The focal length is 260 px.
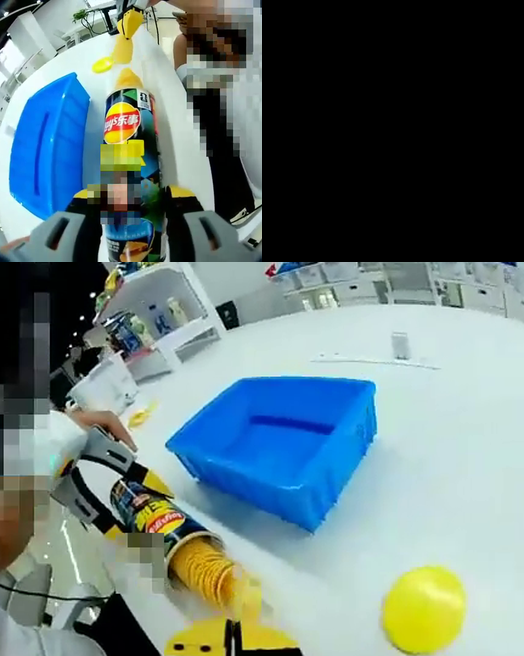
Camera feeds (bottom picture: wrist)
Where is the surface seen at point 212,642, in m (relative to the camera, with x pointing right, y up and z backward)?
(-0.016, -0.064, -0.072)

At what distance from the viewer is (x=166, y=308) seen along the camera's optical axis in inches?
46.72

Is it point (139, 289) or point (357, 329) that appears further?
point (139, 289)

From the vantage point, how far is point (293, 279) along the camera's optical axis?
219.4 cm

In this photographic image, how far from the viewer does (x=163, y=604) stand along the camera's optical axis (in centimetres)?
22.9

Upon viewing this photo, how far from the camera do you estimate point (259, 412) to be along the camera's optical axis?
421 mm

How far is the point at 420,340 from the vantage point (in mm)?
475

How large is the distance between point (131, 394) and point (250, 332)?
0.634m

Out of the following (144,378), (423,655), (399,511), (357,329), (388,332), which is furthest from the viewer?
(144,378)

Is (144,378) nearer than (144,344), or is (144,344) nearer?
(144,344)

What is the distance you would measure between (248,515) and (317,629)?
152 mm

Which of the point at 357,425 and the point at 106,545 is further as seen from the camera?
the point at 106,545

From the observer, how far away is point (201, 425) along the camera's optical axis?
36.5 cm

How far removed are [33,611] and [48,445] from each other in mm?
1220

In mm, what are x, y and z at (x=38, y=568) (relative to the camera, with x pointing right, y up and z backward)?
(-1176, -537, -866)

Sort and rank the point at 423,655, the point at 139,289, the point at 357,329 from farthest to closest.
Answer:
1. the point at 139,289
2. the point at 357,329
3. the point at 423,655

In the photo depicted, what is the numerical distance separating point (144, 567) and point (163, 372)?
44.30 inches

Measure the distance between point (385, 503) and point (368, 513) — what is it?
21 mm

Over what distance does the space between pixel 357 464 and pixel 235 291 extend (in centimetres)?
285.9

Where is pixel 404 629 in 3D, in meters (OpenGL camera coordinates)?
(0.110, -0.118, -0.135)

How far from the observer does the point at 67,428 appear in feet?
0.641

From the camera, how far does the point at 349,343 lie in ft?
1.881

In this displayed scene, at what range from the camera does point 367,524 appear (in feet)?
0.729
